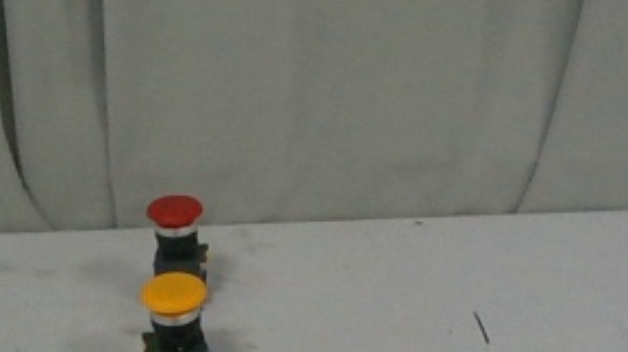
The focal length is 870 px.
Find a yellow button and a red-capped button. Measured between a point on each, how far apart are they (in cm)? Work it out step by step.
Yellow button: pixel (170, 294), depth ≈ 49.4 cm
Red-capped button: pixel (170, 211), depth ≈ 58.7 cm
Offset across the image ≈ 5.5 cm
Depth offset = 58.7 - 49.4 = 9.3 cm
Distance = √(offset across the image² + depth offset²) = √(5.5² + 9.3²) = 10.8 cm
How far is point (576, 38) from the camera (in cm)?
62.6
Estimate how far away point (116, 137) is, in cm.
65.5
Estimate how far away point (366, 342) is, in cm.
57.7
